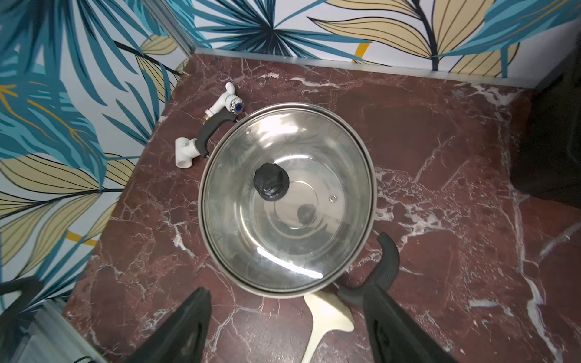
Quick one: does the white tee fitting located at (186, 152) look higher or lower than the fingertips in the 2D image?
The white tee fitting located at (186, 152) is higher in the 2D image.

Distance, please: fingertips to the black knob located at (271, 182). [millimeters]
About 165 mm straight-line.

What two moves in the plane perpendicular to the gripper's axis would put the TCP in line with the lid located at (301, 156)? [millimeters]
Move 27 mm right and 49 mm down.

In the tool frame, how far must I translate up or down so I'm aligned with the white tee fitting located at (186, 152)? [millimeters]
It's 69 mm down in the gripper's frame.

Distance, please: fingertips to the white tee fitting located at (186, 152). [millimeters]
About 444 mm straight-line.

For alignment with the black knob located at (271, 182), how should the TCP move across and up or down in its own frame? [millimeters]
Shift 19 mm left and 28 mm down.

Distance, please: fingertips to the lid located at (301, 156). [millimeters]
About 303 mm straight-line.

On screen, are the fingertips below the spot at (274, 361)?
No.

